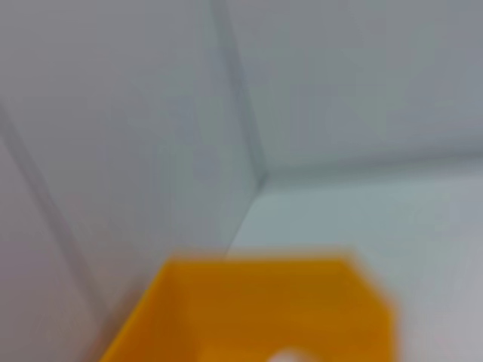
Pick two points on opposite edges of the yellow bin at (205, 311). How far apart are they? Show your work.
Physical size ~ 22.4 cm
Edges: (135, 309), (392, 309)
Apparent size = 392 - 135 = 257 px
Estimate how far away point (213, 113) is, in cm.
63.7
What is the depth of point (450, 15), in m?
0.569
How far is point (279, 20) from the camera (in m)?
0.623
